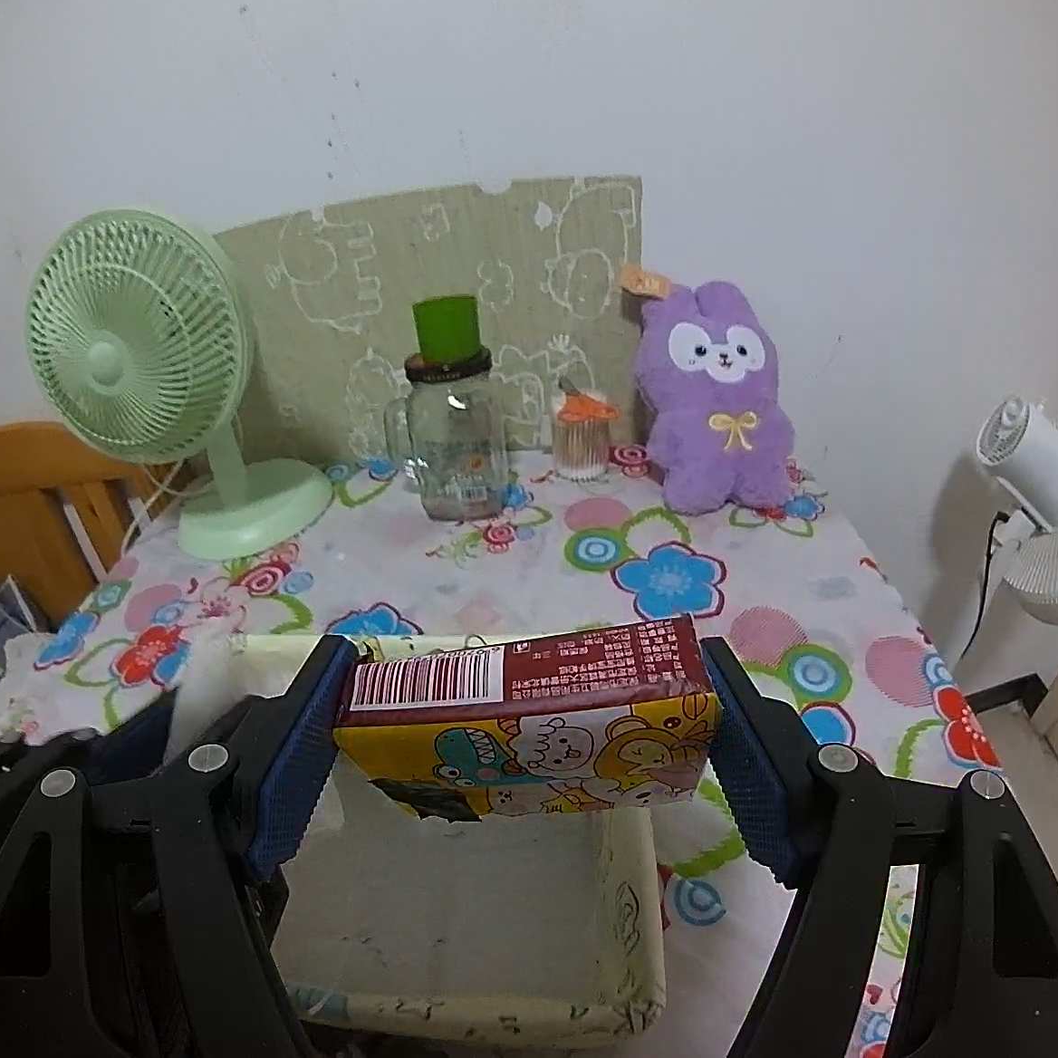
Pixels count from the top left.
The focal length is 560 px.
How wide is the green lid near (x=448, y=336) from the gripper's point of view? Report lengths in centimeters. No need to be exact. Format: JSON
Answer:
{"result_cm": 5}
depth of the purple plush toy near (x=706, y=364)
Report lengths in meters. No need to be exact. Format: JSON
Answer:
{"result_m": 0.45}
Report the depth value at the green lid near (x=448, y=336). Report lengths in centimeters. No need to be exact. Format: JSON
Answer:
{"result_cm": 42}
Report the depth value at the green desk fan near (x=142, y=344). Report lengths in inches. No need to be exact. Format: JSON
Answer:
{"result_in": 13}
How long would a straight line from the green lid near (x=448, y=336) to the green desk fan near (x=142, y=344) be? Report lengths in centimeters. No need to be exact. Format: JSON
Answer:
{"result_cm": 24}
